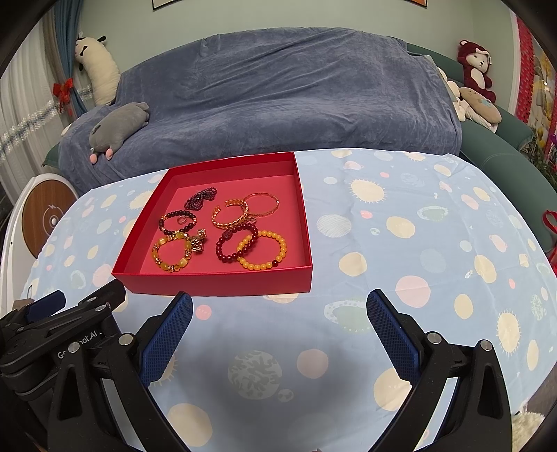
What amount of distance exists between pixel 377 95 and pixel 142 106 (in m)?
1.372

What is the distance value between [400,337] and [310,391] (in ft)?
0.452

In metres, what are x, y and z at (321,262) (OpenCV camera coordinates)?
(0.051, 0.034, 0.255)

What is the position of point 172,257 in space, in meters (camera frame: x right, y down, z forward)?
(-0.149, 0.033, 0.276)

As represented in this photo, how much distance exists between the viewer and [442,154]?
2.671 ft

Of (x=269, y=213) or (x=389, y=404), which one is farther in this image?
(x=269, y=213)

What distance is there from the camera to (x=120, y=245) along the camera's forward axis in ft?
0.998

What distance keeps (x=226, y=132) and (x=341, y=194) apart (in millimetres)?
653

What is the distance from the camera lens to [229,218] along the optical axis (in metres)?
0.323

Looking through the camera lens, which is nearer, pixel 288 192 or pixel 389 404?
pixel 389 404

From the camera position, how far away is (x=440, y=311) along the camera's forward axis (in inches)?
7.38

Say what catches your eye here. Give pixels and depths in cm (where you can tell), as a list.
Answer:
- orange bracelet (262, 250)
- shallow red box (216, 283): 21.0 cm
- dark red bracelet (235, 242)
- gold ring (197, 241)
- yellow bead bracelet (171, 253)

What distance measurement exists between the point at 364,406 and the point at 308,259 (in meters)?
0.159

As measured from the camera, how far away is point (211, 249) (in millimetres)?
282

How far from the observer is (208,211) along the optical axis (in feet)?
1.116

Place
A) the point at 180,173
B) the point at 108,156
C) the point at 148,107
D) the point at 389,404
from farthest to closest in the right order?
the point at 148,107
the point at 108,156
the point at 180,173
the point at 389,404

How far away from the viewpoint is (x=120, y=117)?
2.671ft

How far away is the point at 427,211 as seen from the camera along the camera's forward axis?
0.299 m
